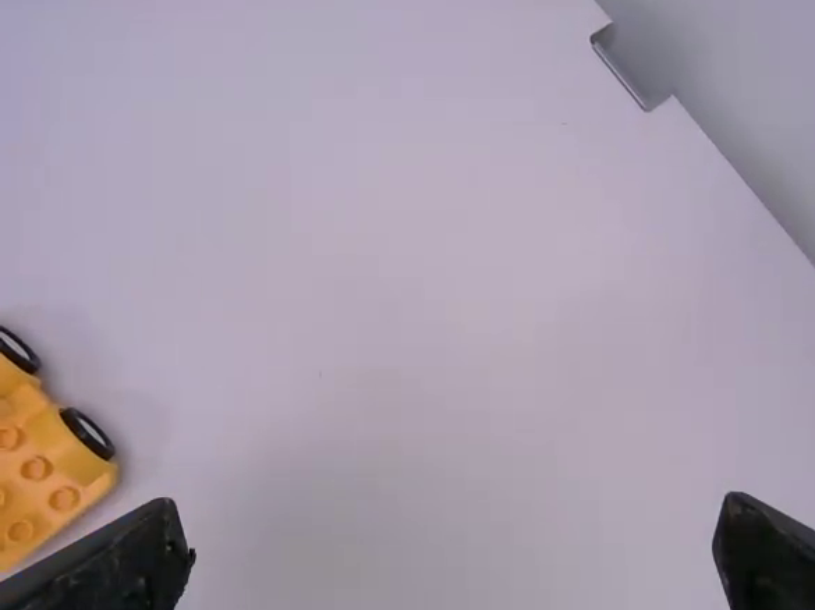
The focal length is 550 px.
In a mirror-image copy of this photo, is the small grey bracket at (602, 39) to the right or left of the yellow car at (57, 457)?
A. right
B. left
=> B
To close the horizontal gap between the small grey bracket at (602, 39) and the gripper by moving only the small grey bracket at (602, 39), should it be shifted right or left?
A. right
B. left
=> B
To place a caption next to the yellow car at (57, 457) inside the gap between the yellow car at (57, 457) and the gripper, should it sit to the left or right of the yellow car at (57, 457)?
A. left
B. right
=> B
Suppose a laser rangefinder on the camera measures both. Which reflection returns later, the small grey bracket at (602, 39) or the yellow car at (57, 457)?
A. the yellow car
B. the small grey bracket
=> B
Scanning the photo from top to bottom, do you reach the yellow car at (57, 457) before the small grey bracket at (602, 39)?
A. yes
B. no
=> B
